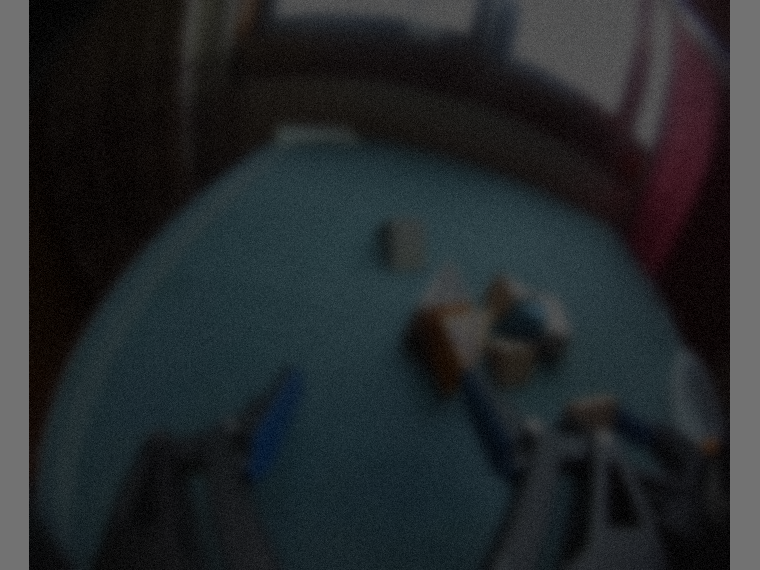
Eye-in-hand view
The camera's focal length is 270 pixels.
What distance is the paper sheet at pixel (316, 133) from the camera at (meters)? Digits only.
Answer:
0.426
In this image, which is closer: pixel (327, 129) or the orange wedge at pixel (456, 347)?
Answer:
orange wedge at pixel (456, 347)
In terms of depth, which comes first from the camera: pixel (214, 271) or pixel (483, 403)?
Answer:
pixel (483, 403)
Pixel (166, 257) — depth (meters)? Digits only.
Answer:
0.180
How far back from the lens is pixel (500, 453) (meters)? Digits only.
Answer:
0.067
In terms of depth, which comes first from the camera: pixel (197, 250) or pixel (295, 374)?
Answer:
pixel (295, 374)
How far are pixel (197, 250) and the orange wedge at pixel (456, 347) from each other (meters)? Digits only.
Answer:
0.218
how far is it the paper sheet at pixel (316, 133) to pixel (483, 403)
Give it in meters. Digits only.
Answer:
0.509
